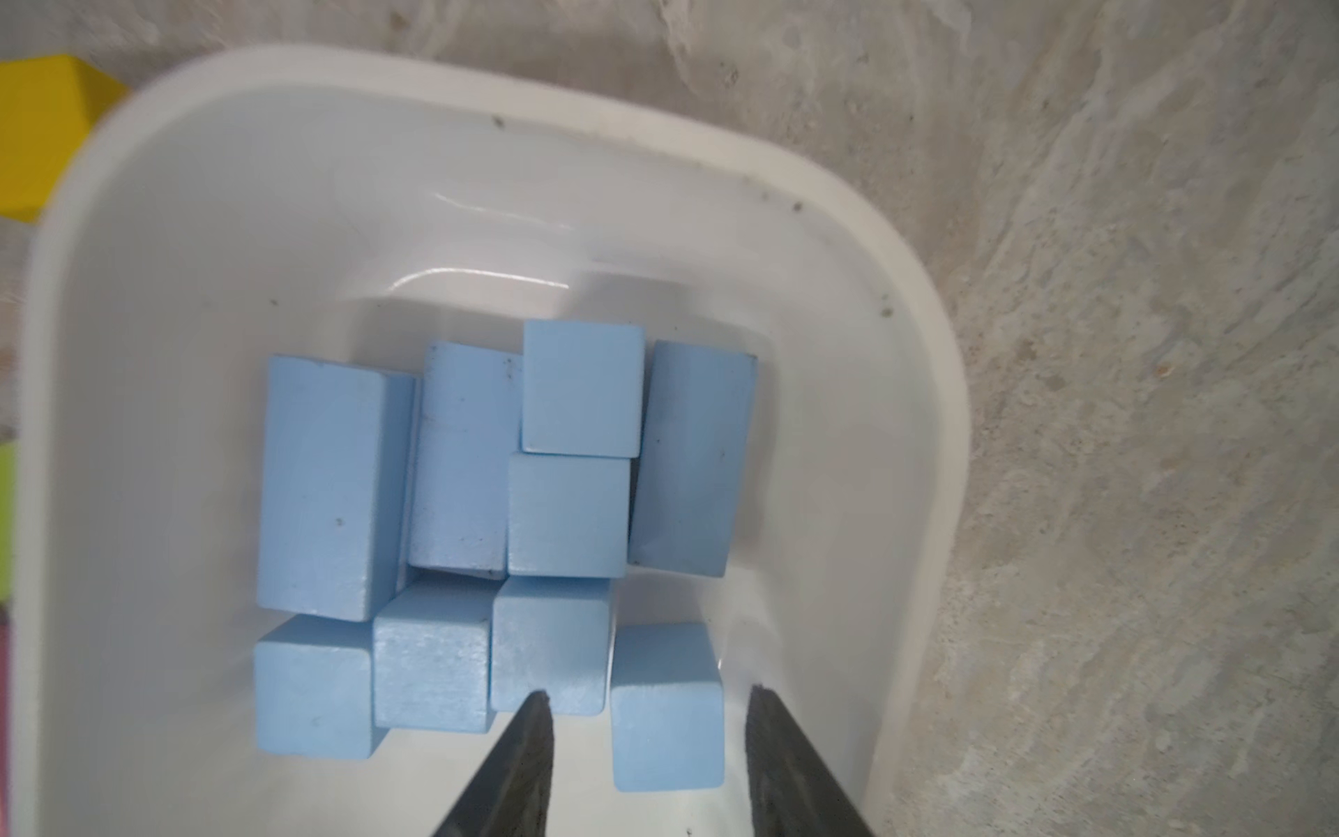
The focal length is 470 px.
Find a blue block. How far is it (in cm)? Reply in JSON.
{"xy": [667, 695], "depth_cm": 12.3}
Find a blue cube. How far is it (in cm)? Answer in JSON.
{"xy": [314, 658], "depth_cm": 12.3}
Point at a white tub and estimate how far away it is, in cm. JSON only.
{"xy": [332, 204], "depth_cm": 10.8}
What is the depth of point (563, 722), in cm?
15.9
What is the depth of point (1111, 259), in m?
0.145
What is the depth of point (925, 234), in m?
0.144
